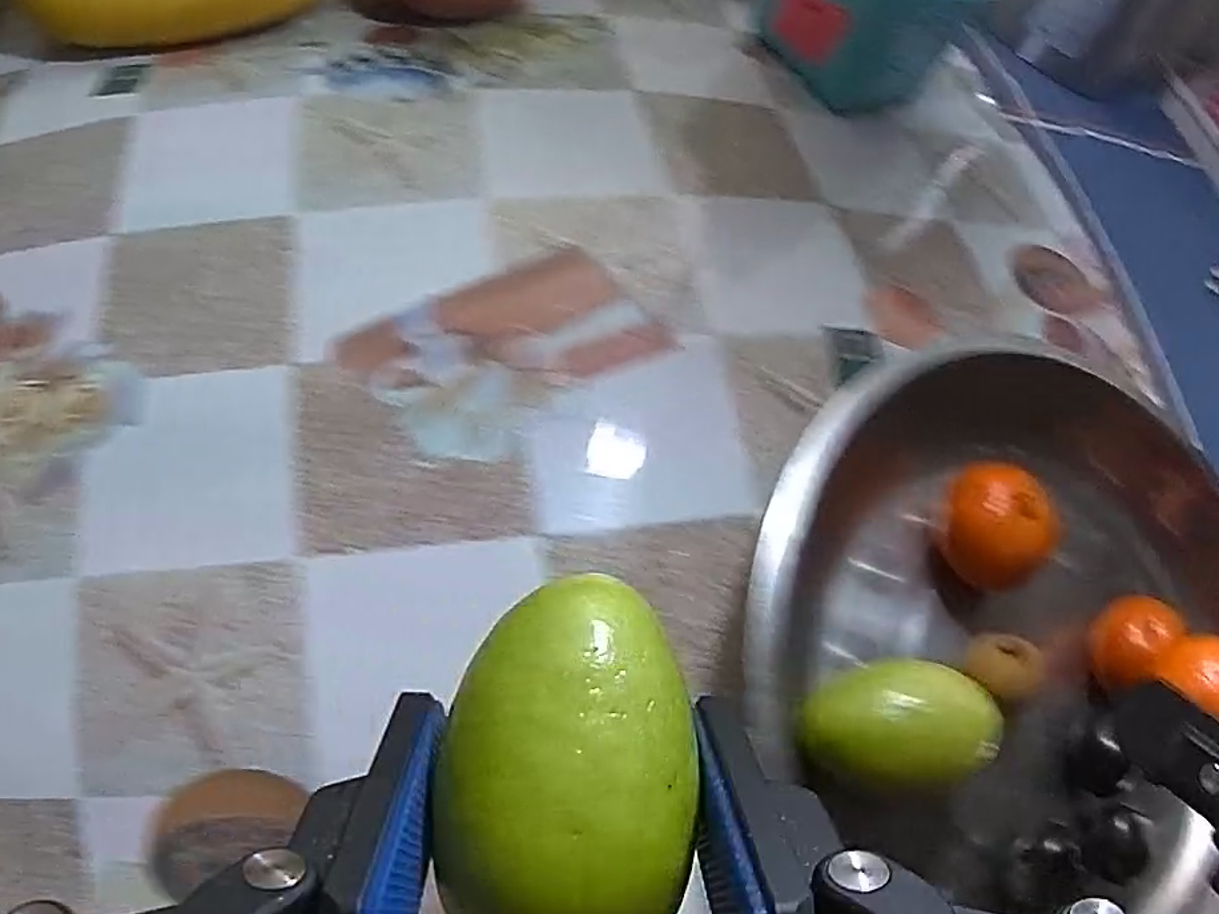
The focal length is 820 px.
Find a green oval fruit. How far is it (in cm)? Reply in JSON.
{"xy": [566, 785], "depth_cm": 8.9}
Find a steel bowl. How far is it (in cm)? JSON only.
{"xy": [847, 582], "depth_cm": 23.5}
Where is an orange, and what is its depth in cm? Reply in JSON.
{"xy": [994, 539], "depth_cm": 21.7}
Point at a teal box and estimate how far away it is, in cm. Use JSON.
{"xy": [855, 28], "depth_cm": 28.8}
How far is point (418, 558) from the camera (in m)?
0.220
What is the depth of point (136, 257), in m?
0.244
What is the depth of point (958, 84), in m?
0.362
